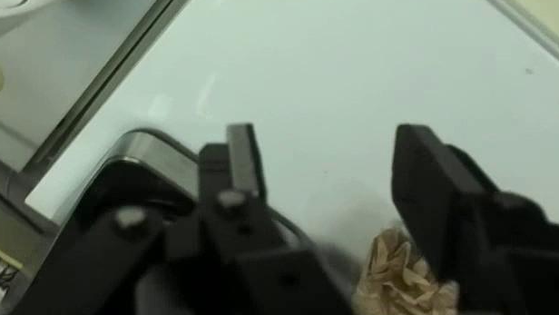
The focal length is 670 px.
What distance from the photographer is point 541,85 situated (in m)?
0.47

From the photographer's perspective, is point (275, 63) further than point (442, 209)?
Yes

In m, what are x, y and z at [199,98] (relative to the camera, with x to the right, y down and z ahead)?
(-0.066, -0.049, 0.543)

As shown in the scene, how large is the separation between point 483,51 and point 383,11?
7.3 cm

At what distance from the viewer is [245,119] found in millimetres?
550

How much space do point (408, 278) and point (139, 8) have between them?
15.56 inches

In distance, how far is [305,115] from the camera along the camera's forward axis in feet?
1.76

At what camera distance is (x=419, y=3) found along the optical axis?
45.3 cm

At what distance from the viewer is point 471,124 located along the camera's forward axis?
0.51 m

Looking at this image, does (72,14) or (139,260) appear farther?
(72,14)

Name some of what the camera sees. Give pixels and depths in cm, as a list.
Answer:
- crumpled brown paper bag [405, 285]: 57.4 cm

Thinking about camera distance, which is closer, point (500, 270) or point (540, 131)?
point (500, 270)

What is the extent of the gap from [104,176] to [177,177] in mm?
66

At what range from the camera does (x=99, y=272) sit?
4.10 inches

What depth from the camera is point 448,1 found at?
0.45 m

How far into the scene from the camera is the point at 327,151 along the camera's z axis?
554 mm

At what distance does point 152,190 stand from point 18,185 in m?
0.34

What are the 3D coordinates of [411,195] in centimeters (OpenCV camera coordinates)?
(3.2, 0.9, 16.8)
